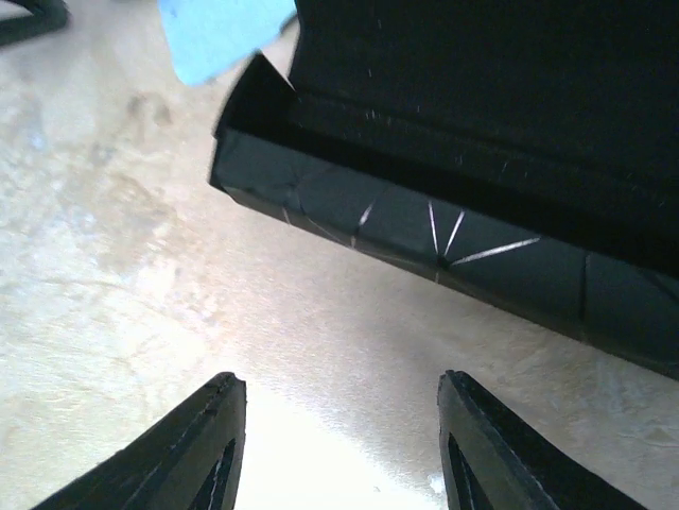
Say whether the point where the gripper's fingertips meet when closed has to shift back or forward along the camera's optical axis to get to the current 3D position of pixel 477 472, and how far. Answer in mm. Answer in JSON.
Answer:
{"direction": "back", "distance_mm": 20}

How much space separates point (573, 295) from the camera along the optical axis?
3.95 inches

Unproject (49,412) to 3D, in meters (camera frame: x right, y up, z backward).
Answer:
(-0.129, -0.071, -0.182)

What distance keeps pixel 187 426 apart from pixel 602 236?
12.5 centimetres

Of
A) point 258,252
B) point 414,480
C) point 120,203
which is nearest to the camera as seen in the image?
point 414,480

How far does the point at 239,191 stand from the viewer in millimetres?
145

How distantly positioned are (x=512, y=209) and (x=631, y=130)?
0.127 feet

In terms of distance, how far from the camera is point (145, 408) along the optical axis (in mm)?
167

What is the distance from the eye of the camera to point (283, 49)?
181 millimetres

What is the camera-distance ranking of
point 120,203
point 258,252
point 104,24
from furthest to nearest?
point 104,24
point 120,203
point 258,252

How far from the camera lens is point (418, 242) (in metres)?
0.116

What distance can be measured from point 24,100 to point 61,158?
0.171 feet

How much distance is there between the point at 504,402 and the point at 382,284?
54mm

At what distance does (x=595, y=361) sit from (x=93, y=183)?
22.1 cm

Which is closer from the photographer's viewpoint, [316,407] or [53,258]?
[316,407]

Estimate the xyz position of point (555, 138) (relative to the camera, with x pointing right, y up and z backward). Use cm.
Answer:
(6.8, 3.6, -13.1)

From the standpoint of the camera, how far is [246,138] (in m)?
0.140

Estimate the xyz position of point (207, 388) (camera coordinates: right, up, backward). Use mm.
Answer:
(-26, -27, -83)

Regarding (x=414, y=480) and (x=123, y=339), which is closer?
(x=414, y=480)

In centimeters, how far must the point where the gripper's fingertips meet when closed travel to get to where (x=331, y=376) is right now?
5.2

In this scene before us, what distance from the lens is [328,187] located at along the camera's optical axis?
128mm

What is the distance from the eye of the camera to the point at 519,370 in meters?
0.129

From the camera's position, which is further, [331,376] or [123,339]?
[123,339]

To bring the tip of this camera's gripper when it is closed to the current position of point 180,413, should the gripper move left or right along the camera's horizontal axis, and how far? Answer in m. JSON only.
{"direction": "left", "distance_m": 0.028}

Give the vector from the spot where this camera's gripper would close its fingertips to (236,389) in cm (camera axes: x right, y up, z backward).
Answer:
(-2.4, 0.2, 0.2)

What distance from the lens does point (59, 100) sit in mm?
220

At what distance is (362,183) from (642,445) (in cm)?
10.9
